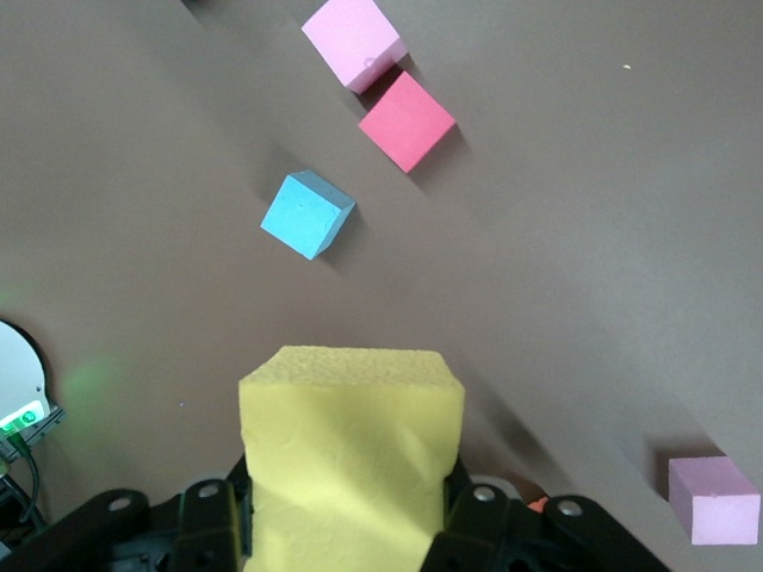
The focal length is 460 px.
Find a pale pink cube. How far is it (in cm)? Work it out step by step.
Location: (713, 499)
Opposite edges: (714, 458), (714, 543)
Apparent span = 543 - 458 = 85 px
Actual span ≈ 8.5 cm
Depth = focal length × actual span / apparent span = 460 × 8.5 / 85 = 46.0 cm
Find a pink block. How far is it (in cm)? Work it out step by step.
Location: (407, 124)
Opposite edges: (380, 148), (431, 97)
Apparent span = √((431 - 380)² + (148 - 97)²) = 72 px
Actual span ≈ 5.9 cm
Depth = focal length × actual span / apparent span = 460 × 5.9 / 72 = 37.7 cm
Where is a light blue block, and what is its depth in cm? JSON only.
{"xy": [308, 211], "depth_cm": 43.1}
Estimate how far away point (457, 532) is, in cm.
9.5
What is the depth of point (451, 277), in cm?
49.1
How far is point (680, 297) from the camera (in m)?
0.459
